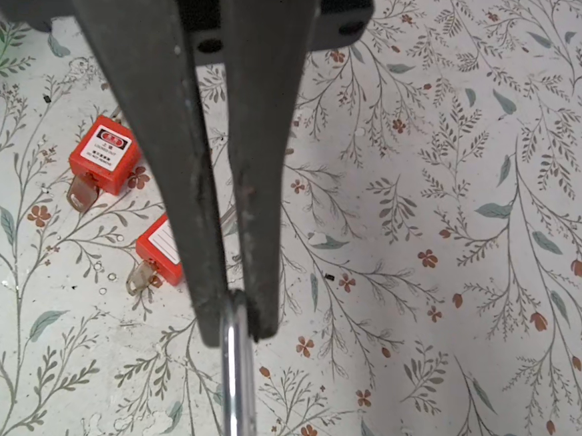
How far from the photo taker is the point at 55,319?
0.285m

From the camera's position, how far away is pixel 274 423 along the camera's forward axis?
300 mm

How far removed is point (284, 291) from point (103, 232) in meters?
0.143

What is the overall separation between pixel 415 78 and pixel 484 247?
176 millimetres

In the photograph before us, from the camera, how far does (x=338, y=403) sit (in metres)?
0.320

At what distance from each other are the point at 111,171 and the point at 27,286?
97 millimetres

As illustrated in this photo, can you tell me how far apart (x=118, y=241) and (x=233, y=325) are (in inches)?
10.35

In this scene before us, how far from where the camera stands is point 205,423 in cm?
28.6

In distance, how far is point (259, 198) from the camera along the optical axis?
88mm

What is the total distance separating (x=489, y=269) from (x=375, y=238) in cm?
10.6

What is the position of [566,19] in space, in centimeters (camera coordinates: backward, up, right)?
(-60.6, 21.9, 32.5)

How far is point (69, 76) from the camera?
0.371 metres

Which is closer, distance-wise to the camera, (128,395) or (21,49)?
(128,395)

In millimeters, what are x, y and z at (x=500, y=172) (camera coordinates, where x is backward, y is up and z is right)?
(-465, 38, 196)

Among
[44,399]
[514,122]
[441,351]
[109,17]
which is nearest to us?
[109,17]

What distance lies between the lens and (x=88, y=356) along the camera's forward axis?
282 millimetres

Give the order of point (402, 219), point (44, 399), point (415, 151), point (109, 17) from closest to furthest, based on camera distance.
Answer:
point (109, 17)
point (44, 399)
point (402, 219)
point (415, 151)

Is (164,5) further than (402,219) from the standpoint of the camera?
No

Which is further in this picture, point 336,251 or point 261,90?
point 336,251

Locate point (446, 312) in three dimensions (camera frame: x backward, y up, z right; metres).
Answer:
(-0.379, -0.074, 0.124)

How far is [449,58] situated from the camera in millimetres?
516

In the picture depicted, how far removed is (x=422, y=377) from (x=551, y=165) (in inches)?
10.40

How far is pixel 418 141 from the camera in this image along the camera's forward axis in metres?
0.452
